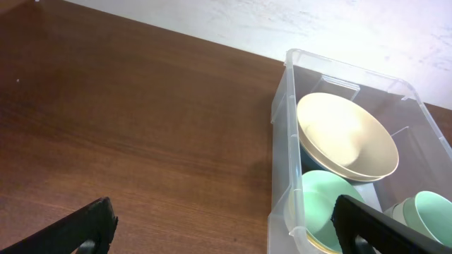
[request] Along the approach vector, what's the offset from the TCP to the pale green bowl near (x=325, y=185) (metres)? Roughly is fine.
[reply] Looks like 0.22 metres.
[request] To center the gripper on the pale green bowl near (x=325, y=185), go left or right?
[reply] Right, no doubt.
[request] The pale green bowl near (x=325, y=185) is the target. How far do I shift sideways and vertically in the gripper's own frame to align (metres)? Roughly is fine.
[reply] It's 0.16 metres right and 0.17 metres down.
